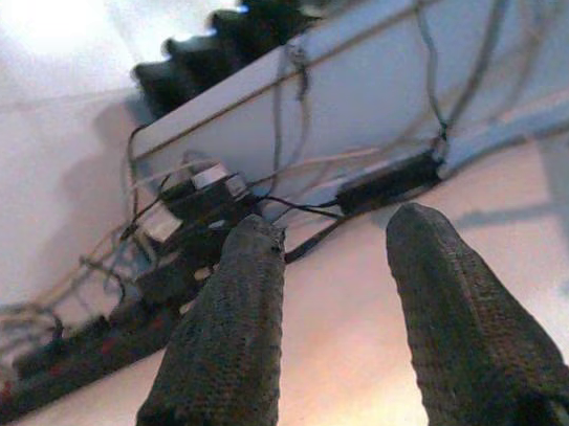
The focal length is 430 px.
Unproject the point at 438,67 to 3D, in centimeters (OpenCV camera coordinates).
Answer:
(18.3, -17.2, 48.3)

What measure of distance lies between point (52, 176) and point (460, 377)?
2.286 feet

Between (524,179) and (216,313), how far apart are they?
40.5 cm

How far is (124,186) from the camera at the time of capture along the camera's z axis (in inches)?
28.26

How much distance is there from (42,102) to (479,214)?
652 mm

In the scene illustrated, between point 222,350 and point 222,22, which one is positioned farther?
point 222,22

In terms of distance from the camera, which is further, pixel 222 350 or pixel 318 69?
pixel 318 69

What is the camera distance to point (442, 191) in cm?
46.2

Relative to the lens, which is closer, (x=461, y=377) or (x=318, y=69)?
(x=461, y=377)

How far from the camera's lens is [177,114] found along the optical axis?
0.675 metres

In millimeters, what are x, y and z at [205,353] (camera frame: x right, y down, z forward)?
(-11, 20, 62)

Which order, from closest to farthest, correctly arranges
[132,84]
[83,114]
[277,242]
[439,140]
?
[277,242] < [439,140] < [83,114] < [132,84]

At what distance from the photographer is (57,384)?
422 millimetres

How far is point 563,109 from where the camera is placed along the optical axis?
45.2cm

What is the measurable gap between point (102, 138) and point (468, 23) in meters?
0.587

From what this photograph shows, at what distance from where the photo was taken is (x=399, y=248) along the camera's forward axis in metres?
0.093

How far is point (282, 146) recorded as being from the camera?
0.616 meters

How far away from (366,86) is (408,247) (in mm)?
480

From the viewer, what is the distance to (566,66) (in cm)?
44.3

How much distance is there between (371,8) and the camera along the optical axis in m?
0.487

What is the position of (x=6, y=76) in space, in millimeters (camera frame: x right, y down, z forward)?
(-413, -203, 639)

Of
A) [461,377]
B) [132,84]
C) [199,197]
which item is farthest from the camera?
[132,84]

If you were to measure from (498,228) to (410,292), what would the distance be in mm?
280
